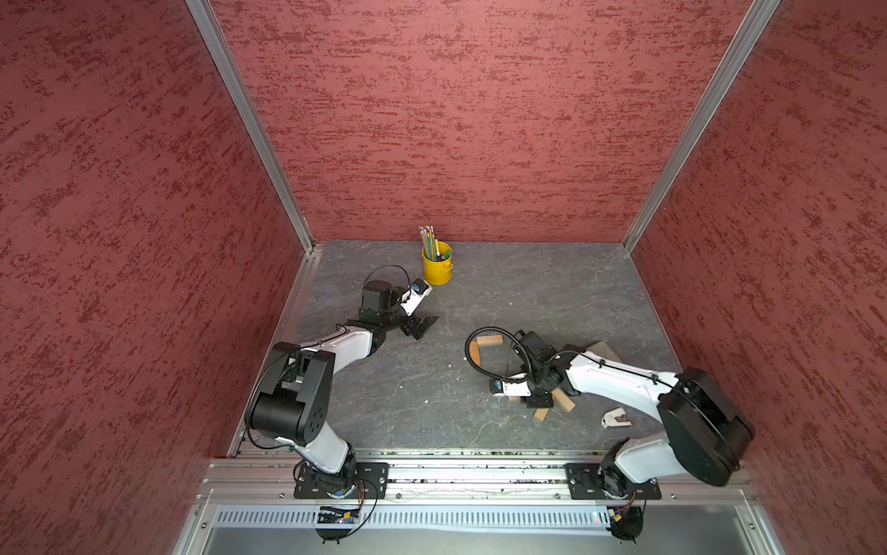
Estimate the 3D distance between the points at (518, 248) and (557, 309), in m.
0.283
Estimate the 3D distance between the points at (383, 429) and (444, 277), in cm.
49.2
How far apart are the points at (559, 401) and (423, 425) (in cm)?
35.1
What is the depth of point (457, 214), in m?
1.166
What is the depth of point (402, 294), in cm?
84.4
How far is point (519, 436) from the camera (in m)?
0.822
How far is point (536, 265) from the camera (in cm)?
118.0
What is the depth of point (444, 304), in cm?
107.2
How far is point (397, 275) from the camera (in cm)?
112.8
